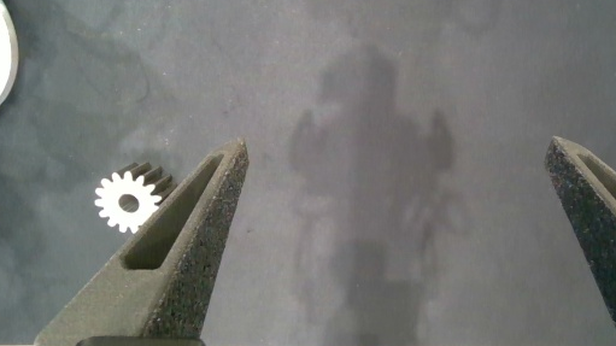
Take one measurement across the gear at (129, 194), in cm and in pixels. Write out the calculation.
Physical size ~ 5.1 cm
Edge pixels: (107, 218), (153, 169)
Size in pixels = sqrt((153 - 107)**2 + (218 - 169)**2) = 67 px
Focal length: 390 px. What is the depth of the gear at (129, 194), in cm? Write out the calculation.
Distance = focal length * physical size / size in pixels = 390 * 5.1 / 67 = 29.7 cm
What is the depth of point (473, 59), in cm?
30.7
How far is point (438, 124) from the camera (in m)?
0.320
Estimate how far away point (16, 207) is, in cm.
32.7
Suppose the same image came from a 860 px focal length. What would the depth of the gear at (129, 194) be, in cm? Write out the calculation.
Distance = focal length * physical size / size in pixels = 860 * 5.1 / 67 = 65.5 cm
